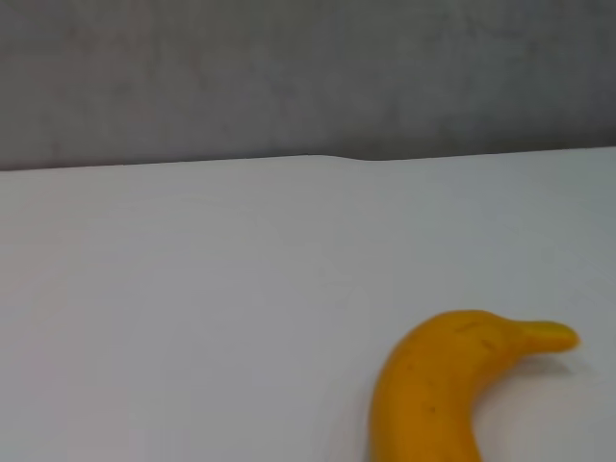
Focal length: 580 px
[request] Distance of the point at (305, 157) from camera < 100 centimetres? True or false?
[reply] true
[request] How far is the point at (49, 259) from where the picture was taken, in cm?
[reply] about 40.4 centimetres
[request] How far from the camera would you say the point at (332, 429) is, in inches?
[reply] about 10.9 inches
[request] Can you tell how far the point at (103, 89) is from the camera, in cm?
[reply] about 50.8 centimetres
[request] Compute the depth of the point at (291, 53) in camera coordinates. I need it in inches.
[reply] about 20.2 inches
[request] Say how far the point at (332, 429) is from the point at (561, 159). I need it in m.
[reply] about 0.395 metres
